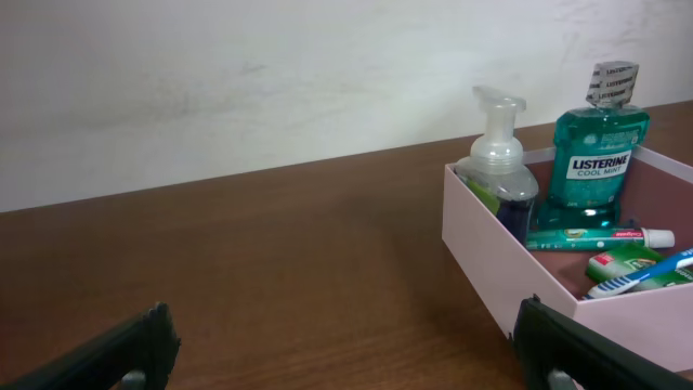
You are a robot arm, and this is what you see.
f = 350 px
<question>How much do the fingers need to go left or right to get in line with the container at pixel (643, 320) in inches? A rough figure will do.</question>
<answer>7 to the right</answer>
<question>What's the lateral misalignment of the green packet at pixel (631, 258) relative to the jaws in inches? A rough figure will do.</question>
<answer>10 to the right</answer>
<question>My hand camera: how far up or down to the container at pixel (643, 320) from my aim in inches? A rough figure will do.</question>
<answer>3 down</answer>
<question>How far forward must the end effector still travel before its fingertips draw level with the container at pixel (643, 320) in inches? A rough figure will do.</question>
<answer>3</answer>
<question>Would a 3 in advance of the TCP along its approach vector fall short of the green packet at pixel (631, 258)?</question>
<answer>yep</answer>
